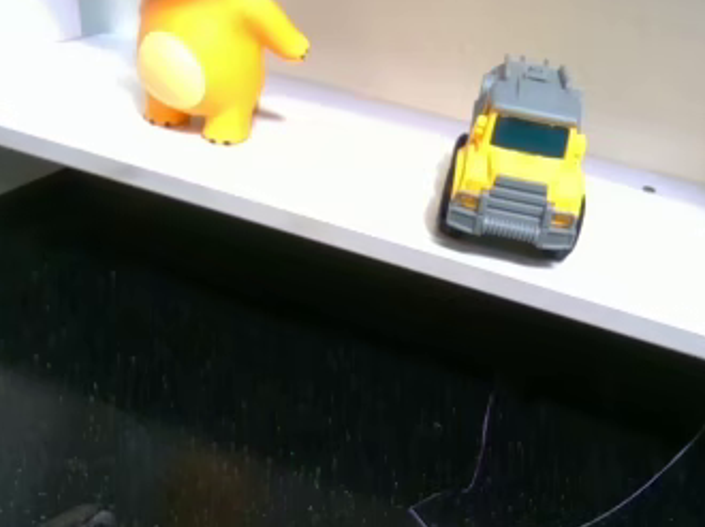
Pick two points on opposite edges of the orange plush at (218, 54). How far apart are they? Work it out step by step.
Actual size: about 8.6 cm
Endpoints: (137, 54), (306, 54)
Apparent size = 306 - 137 = 169 px
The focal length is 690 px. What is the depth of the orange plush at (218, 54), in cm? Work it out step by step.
Depth = focal length * actual size / apparent size = 690 * 8.6 / 169 = 35.1 cm
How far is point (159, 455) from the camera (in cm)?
30.9
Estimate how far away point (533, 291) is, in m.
0.306
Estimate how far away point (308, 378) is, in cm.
37.0
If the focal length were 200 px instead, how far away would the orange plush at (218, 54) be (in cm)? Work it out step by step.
Depth = focal length * actual size / apparent size = 200 * 8.6 / 169 = 10.2 cm
